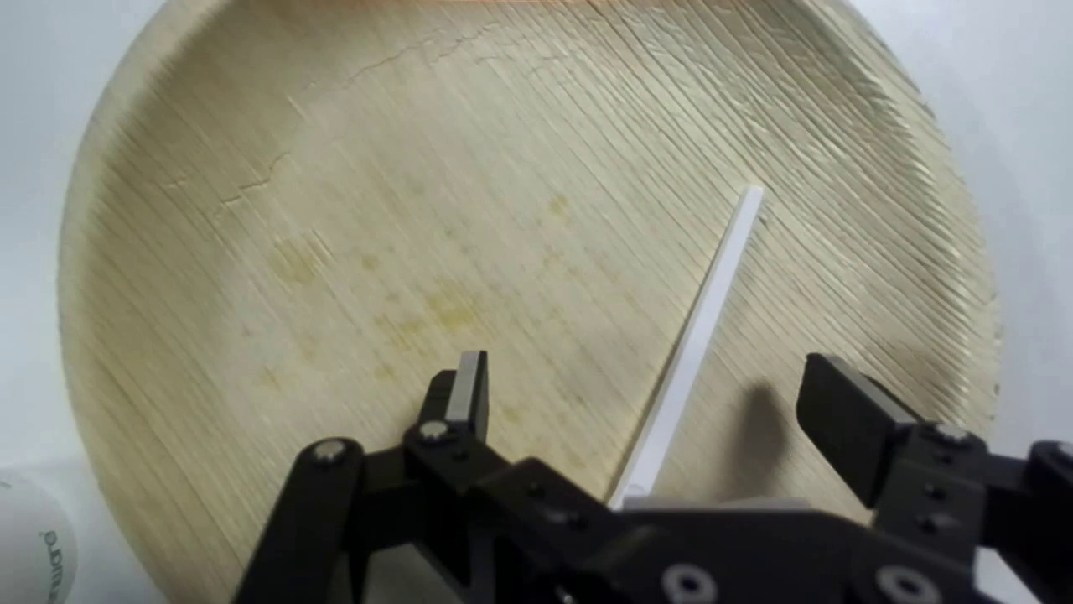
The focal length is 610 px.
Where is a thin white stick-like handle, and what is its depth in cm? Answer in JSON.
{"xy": [700, 335], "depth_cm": 18.0}
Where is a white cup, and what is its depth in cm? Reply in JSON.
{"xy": [33, 537], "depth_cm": 18.4}
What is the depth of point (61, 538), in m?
0.193
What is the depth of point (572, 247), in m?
0.182
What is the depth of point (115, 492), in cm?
17.7
